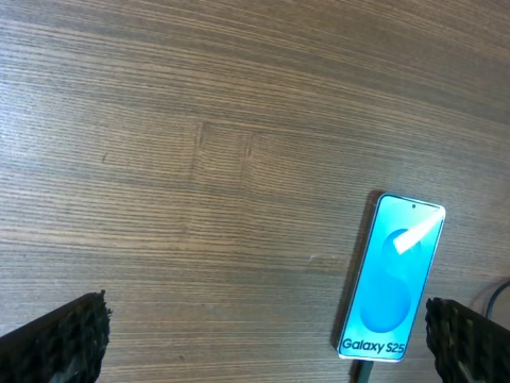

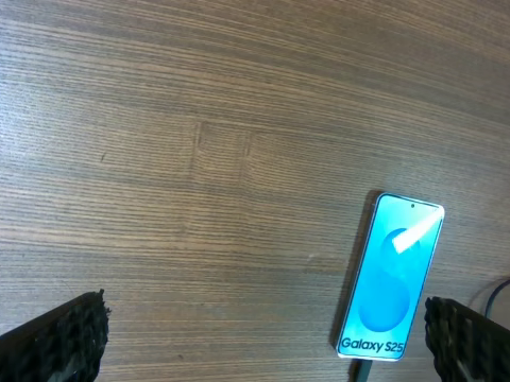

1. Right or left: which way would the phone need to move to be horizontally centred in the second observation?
left
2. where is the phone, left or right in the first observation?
right
